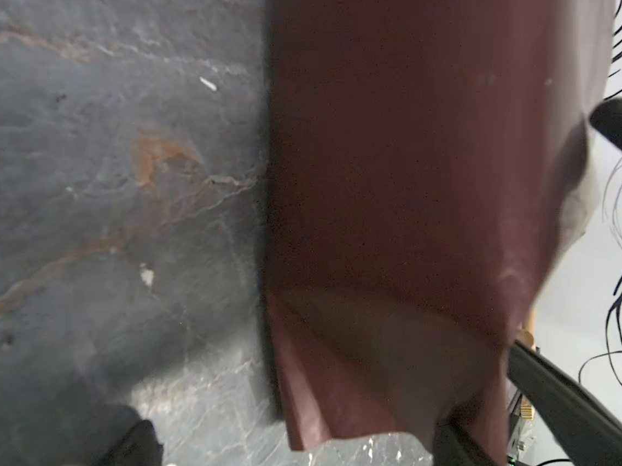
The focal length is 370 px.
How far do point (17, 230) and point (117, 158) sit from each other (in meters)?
0.025

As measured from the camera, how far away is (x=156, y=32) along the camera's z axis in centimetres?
9.0

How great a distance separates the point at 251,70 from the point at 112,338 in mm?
83

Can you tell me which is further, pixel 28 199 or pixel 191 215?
pixel 191 215

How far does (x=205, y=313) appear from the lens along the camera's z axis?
0.353 feet

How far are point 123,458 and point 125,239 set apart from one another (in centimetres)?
4.5

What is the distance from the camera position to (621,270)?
0.581 metres

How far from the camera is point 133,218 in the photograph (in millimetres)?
89

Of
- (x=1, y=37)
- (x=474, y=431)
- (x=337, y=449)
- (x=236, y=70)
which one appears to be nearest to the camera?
(x=1, y=37)

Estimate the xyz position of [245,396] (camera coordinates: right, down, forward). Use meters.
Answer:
(-0.022, 0.051, 0.122)

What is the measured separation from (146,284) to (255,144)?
53 millimetres

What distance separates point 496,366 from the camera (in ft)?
0.286

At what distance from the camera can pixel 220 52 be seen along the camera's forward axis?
4.16 inches

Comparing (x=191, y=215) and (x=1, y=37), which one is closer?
(x=1, y=37)

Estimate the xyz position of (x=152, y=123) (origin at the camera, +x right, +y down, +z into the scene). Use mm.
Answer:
(-40, -26, 91)

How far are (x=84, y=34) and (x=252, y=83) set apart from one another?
49 millimetres

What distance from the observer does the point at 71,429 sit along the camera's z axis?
0.266ft

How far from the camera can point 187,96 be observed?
98mm

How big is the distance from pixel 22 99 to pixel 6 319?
0.041m

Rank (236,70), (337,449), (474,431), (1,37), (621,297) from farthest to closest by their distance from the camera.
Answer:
(621,297) → (337,449) → (236,70) → (474,431) → (1,37)

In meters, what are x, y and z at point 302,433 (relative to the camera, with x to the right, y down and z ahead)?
(-0.003, 0.067, 0.132)

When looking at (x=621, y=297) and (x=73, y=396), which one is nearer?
(x=73, y=396)

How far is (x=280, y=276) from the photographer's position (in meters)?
0.121
